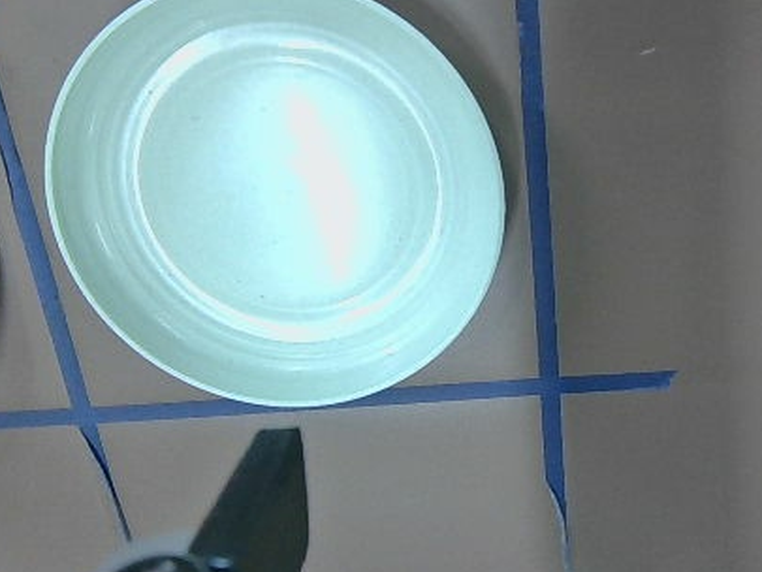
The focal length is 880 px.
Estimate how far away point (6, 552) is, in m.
0.480
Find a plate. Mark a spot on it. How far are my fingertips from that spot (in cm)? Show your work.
Where the fingertips would meet: at (567, 446), depth ~ 15.9 cm
Plate: at (277, 206), depth ~ 39.8 cm
Ahead = object depth - fingertip depth = 39.8 - 15.9 = 23.9 cm
Right of the fingertips ~ -11.4 cm
Down from the fingertips ~ -5.1 cm
Total distance = sqrt(ahead**2 + right**2 + down**2) = sqrt(23.9**2 + (-11.4)**2 + (-5.1)**2) = 27.0 cm
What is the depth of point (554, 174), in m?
0.399
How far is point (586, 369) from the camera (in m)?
0.436
